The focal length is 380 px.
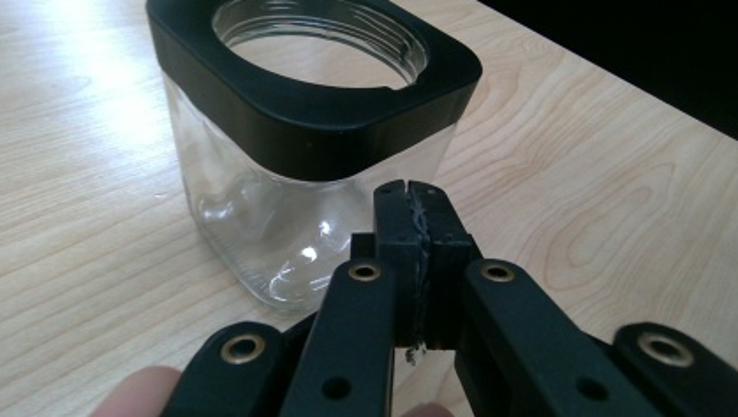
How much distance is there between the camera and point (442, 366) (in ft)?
0.43

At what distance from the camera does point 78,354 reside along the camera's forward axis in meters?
0.11

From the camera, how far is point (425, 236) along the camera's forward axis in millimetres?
83

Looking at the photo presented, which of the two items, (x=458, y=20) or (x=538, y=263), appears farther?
(x=458, y=20)

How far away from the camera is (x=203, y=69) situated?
0.285ft

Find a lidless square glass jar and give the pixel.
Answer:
(298, 162)

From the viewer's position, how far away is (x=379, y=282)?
69 mm

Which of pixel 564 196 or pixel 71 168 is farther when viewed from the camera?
pixel 564 196

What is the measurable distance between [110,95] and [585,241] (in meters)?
0.25

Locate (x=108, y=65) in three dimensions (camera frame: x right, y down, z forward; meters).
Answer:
(-0.143, -0.078, 0.208)

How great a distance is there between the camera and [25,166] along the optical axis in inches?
5.99

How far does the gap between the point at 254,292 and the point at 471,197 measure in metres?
0.12

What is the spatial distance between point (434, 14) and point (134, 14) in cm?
25.3

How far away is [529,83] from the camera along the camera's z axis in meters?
0.30

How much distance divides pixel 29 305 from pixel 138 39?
0.18 metres

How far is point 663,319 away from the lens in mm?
167

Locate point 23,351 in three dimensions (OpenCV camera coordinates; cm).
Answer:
(-9.9, 4.1, 10.9)

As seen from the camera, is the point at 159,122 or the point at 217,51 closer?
the point at 217,51
